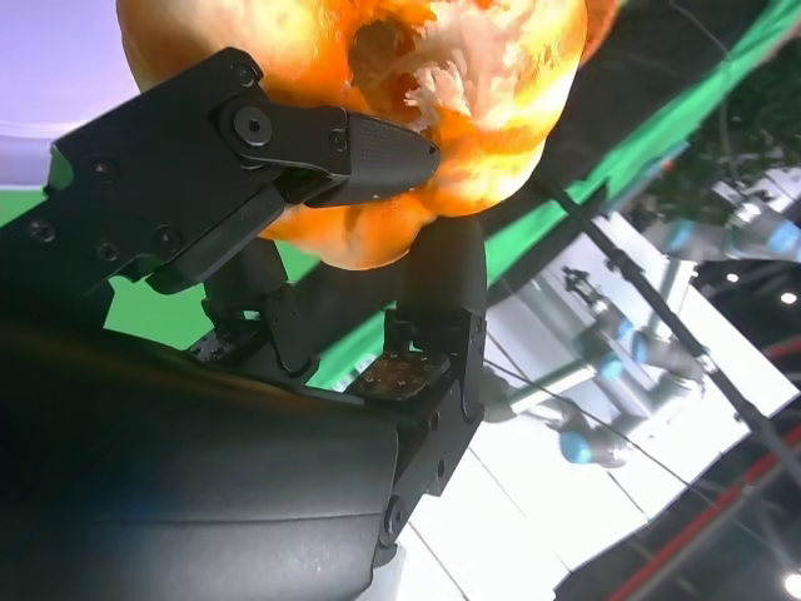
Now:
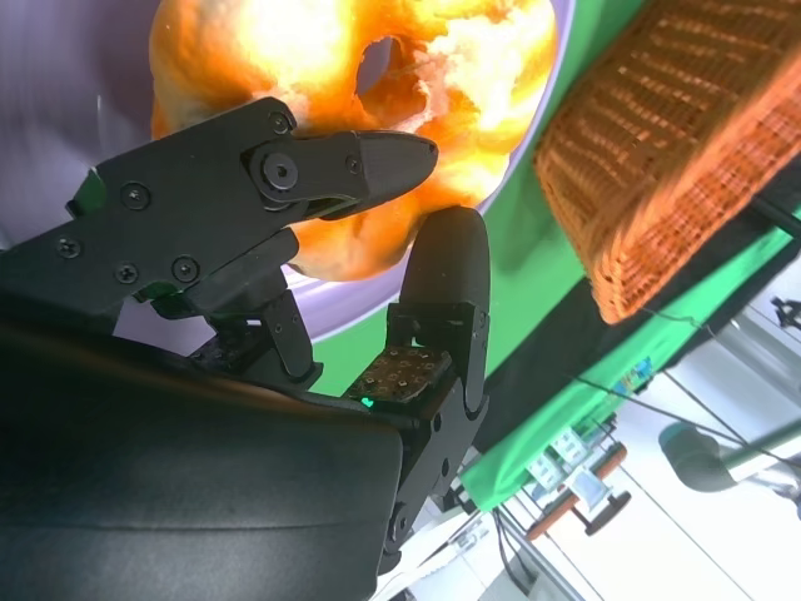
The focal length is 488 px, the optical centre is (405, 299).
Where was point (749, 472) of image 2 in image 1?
[526, 406]
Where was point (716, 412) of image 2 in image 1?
[516, 361]
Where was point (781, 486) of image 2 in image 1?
[551, 420]
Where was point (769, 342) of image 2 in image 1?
[558, 302]
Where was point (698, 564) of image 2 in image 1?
[487, 485]
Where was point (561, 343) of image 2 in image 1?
[372, 278]
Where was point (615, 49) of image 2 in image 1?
out of view
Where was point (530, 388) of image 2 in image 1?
[340, 317]
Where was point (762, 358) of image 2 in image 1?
[552, 316]
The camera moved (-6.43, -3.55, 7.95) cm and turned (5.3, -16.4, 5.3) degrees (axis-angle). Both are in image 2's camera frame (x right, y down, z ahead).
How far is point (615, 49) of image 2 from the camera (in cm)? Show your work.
Same point in image 1: out of view, so can't triangulate
Estimated depth ≈ 25.3 cm
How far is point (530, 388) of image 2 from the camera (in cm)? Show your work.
Same point in image 1: (340, 317)
Lens distortion: small
With the camera's turn undone = (340, 317) rotated by (-5.3, 16.4, -5.3) degrees = (485, 362)
Shift in x = 485 − 530 = -45 px
Pixels from centre = 485 − 405 = 80 px
Depth = (focal length × move right − pixels from centre × move ahead) ÷ shift = (488 × (-6.43) − 80 × 7.95) ÷ (-45) = (-3137.84 − 636) ÷ (-45) = -3773.84 ÷ (-45) = 83.9 cm
